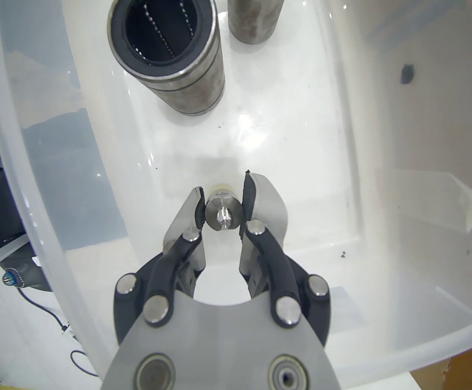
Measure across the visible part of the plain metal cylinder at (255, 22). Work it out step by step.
Physical span: about 3.5 cm
Edges: (228, 22), (277, 22)
Apparent span = 277 - 228 = 49 px
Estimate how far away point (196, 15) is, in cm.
7.8
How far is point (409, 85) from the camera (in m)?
0.131
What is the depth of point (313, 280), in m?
0.070
